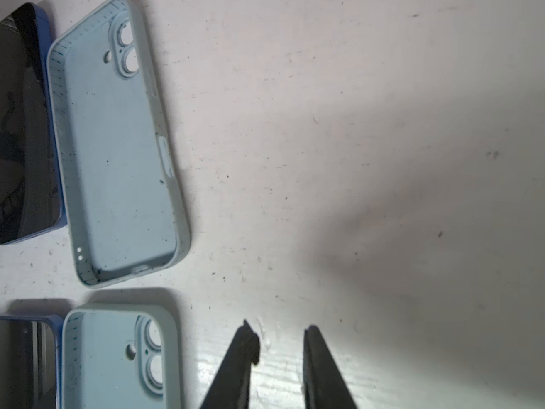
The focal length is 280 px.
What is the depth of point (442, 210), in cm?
11.3
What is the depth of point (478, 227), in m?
0.11
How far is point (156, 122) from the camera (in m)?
0.15
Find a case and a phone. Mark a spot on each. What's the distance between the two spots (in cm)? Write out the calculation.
Case: at (125, 207), depth: about 16.5 cm
Phone: at (22, 171), depth: about 19.0 cm
Gap in the image plane: about 8.6 cm
Depth gap = 19.0 - 16.5 = 2.5 cm
Straight-line distance = sqrt(gap in the image plane^2 + depth gap^2) = sqrt(8.6^2 + 2.5^2) = 9.0 cm
